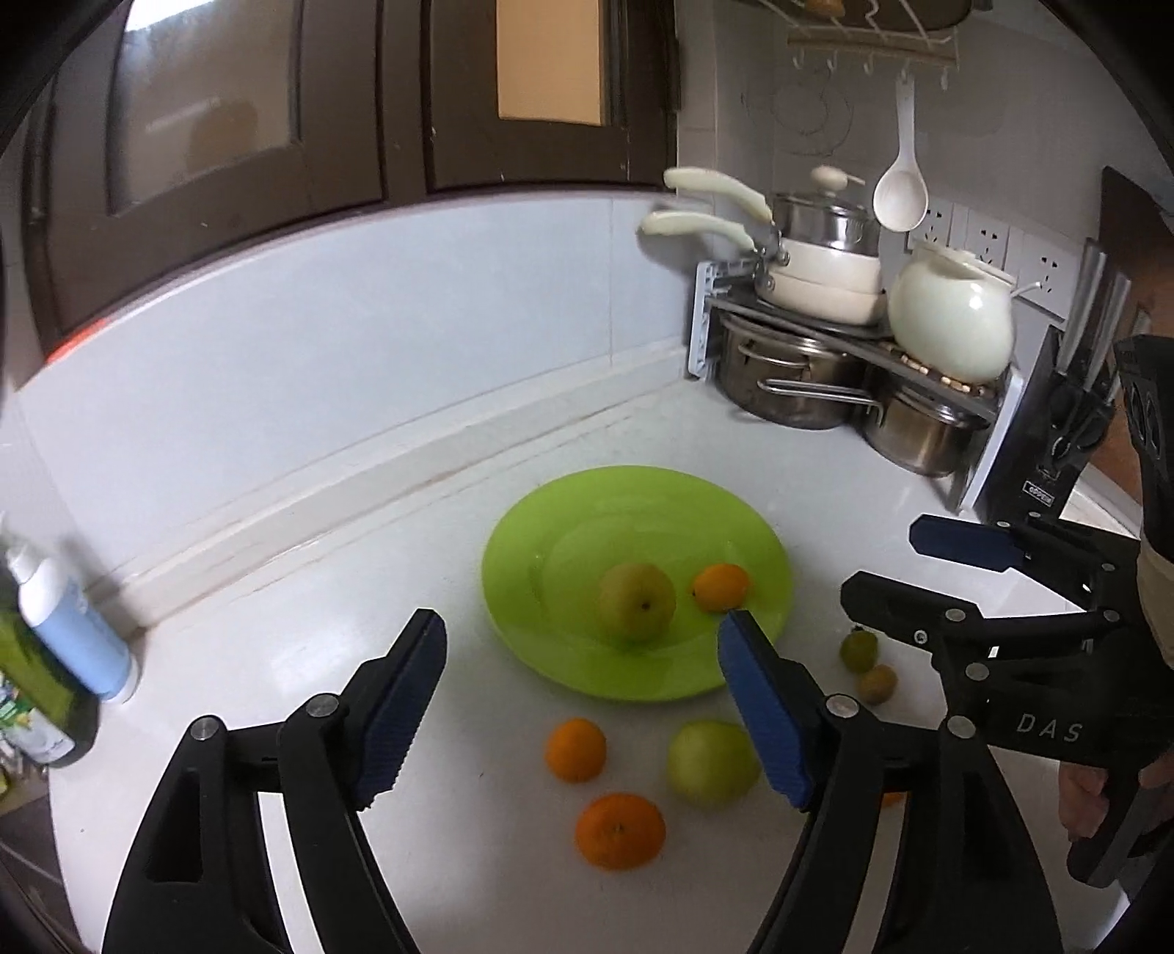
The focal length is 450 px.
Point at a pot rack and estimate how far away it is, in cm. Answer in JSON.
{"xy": [883, 351], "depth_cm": 38.4}
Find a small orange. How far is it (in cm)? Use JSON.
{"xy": [721, 588], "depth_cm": 27.9}
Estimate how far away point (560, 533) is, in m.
0.35
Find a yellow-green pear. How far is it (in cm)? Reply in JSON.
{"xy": [637, 602], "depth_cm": 25.6}
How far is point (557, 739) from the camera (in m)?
0.21
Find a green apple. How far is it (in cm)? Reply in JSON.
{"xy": [709, 764], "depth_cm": 17.6}
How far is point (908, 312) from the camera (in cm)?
33.4
